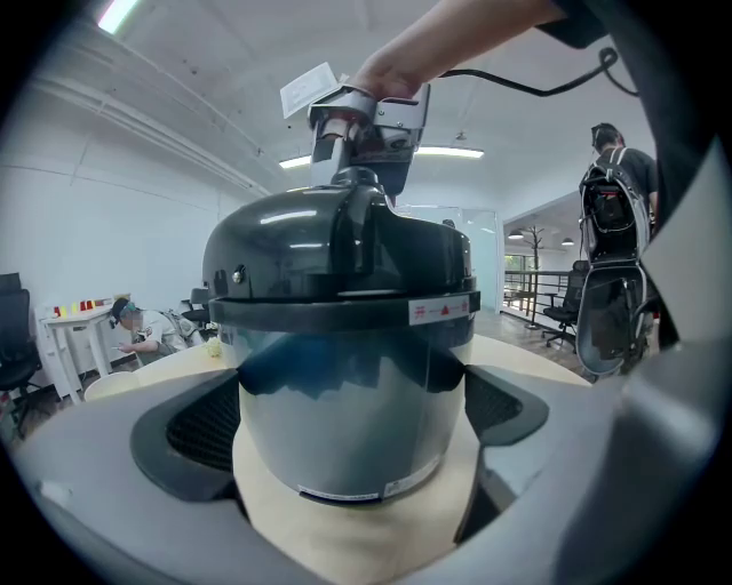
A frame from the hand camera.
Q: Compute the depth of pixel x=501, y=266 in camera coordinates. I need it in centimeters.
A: About 347.3 cm
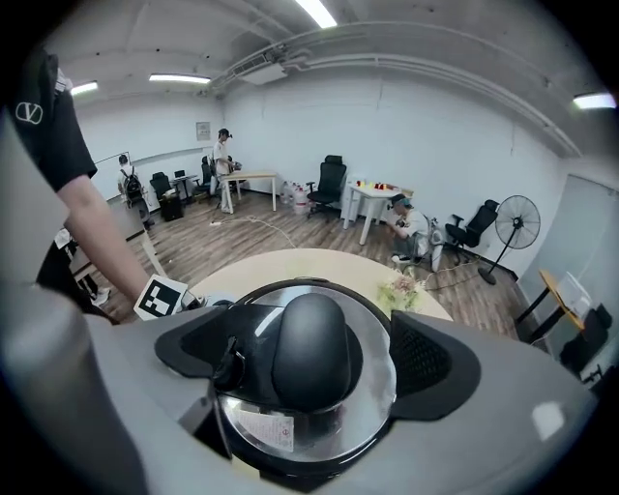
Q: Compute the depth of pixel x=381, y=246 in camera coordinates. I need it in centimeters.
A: About 218.0 cm
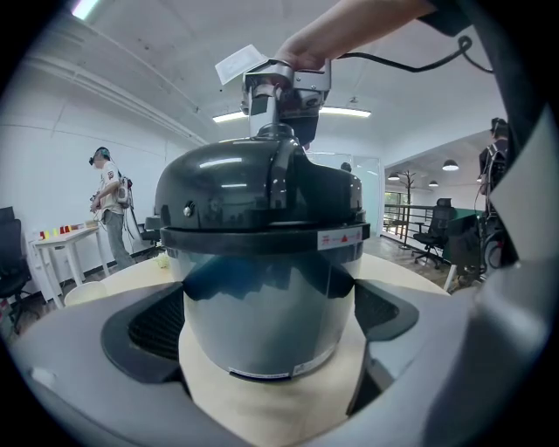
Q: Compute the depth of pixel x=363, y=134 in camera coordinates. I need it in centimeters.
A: About 316.4 cm
